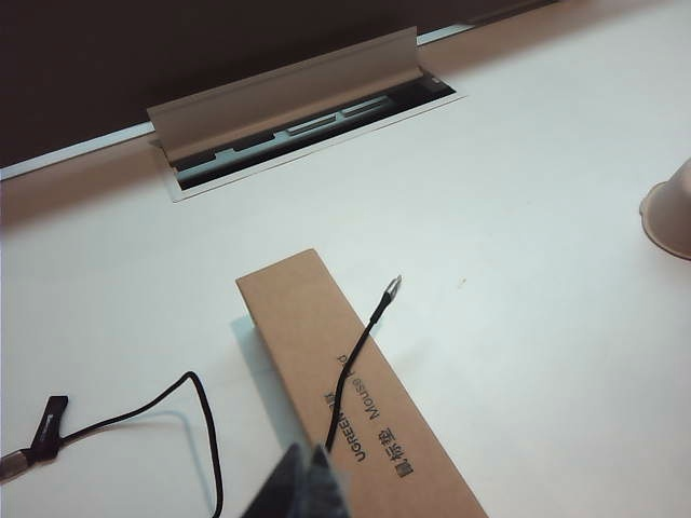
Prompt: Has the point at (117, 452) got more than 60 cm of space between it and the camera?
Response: Nope

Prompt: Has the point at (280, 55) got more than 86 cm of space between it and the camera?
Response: Nope

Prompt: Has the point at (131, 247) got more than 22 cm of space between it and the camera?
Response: Yep

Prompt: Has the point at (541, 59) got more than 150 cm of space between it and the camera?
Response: Nope

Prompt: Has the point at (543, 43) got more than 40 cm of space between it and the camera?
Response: Yep

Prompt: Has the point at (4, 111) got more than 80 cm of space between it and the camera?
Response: Nope

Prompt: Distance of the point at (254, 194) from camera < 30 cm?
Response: Nope

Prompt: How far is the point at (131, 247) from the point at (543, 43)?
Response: 63.9 cm

